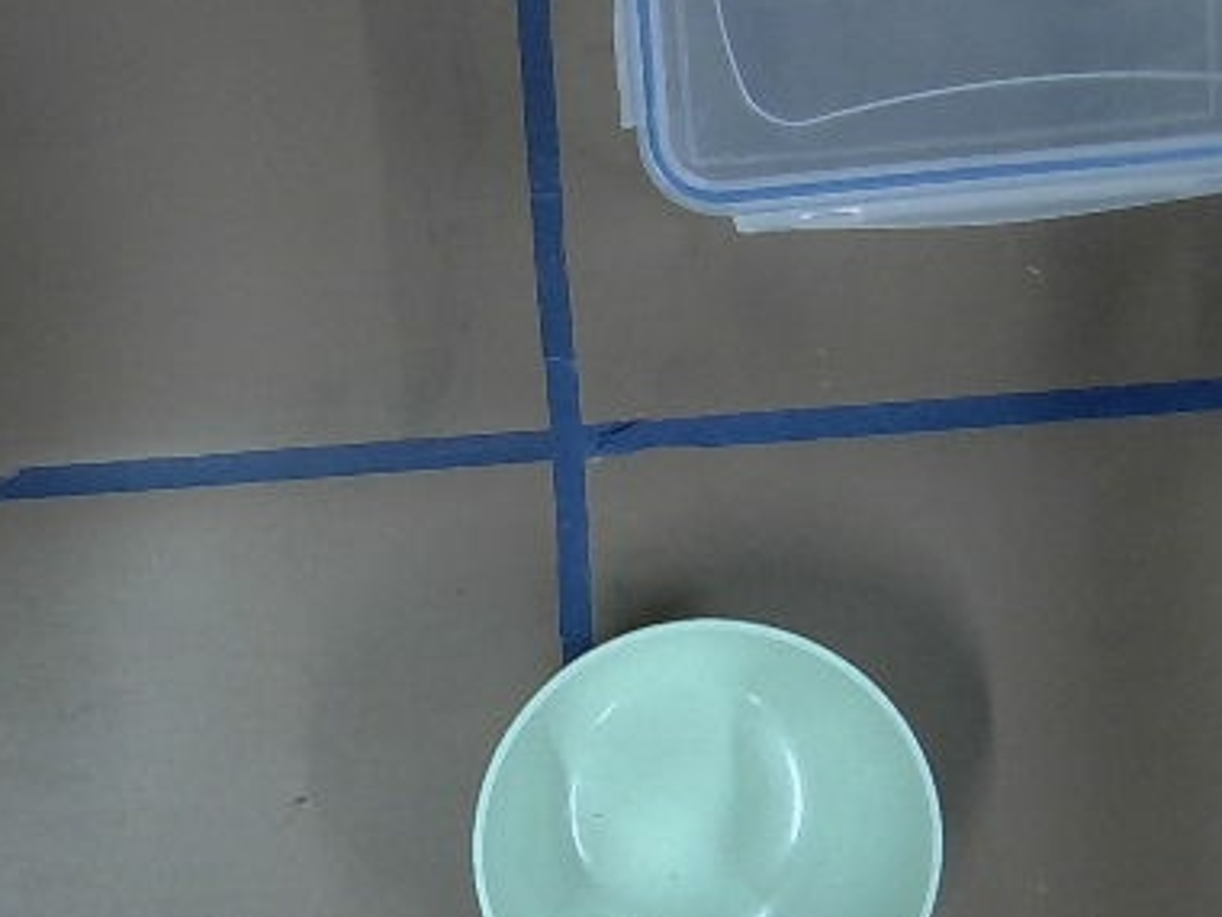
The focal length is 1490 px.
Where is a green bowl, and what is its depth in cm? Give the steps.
Pixel: (709, 815)
Endpoints: (474, 847), (940, 847)
Size in pixels = 940 - 474 = 466 px
Real size ≈ 13.5 cm
Depth = focal length · real size / size in pixels = 1490 · 13.5 / 466 = 43.2 cm
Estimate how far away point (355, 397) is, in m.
0.468
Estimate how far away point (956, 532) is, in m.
0.471
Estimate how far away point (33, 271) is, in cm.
46.3
